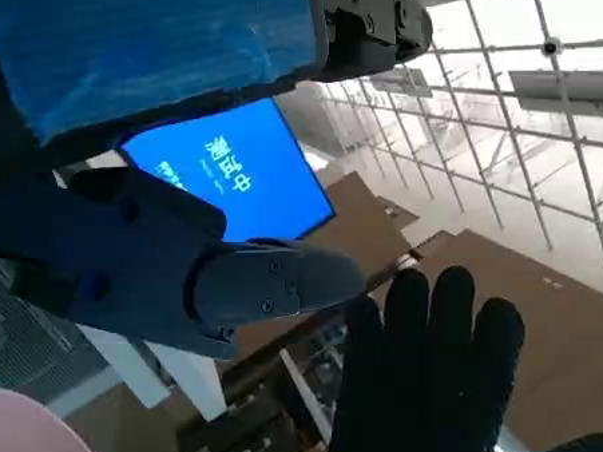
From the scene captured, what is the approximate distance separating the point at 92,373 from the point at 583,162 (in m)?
3.242

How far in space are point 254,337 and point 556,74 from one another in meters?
2.705

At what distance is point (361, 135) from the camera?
18.626 feet

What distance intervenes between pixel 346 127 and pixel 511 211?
2.164m

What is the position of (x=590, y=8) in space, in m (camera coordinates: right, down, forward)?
(1.600, -1.205, 2.785)

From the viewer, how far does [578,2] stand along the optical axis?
282.7 centimetres

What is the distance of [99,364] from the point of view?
149.6cm

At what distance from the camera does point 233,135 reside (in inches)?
48.68

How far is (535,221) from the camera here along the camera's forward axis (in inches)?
153.32

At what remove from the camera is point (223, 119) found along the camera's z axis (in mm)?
1225

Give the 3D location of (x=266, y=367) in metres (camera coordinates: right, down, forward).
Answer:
(-0.249, 1.026, 3.852)

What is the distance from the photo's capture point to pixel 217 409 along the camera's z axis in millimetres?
1261

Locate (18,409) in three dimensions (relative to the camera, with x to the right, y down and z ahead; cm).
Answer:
(-18.0, 11.7, 34.3)

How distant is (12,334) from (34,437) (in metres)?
1.236

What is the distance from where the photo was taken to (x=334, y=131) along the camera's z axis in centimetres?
568.3

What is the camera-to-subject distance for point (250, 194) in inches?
49.88

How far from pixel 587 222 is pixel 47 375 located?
343.0cm
